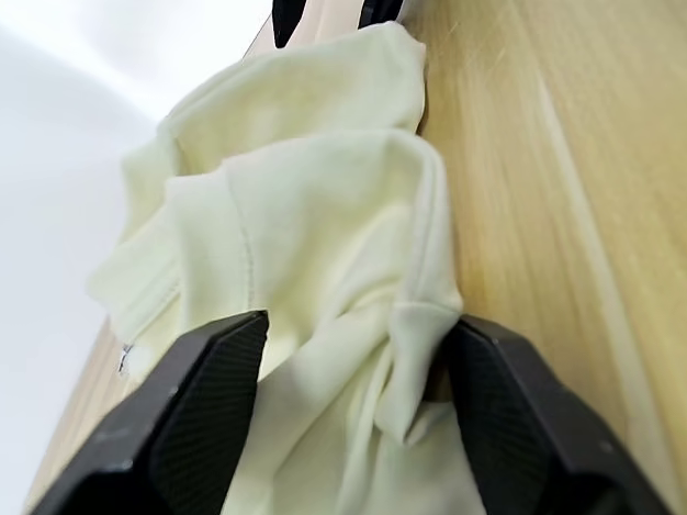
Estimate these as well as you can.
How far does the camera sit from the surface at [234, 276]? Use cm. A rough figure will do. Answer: 12
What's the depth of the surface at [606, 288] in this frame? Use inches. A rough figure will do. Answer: 3
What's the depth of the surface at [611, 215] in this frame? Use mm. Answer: 85
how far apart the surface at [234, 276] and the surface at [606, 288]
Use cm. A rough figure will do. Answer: 11
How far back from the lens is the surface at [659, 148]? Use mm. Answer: 85
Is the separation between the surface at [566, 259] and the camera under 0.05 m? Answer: no
